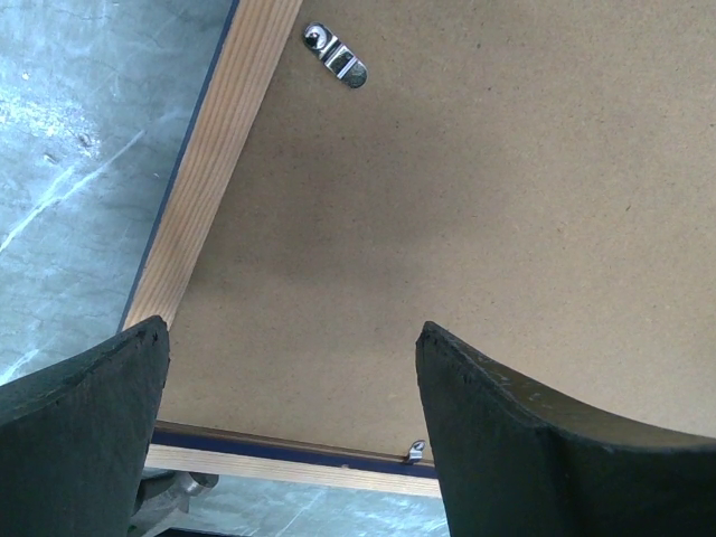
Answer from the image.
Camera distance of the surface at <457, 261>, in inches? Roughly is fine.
about 8 inches
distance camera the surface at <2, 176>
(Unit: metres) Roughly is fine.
about 0.14 metres
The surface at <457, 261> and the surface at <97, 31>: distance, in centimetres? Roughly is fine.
about 15 centimetres
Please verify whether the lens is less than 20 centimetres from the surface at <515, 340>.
no
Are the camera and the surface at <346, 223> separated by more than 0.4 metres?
no
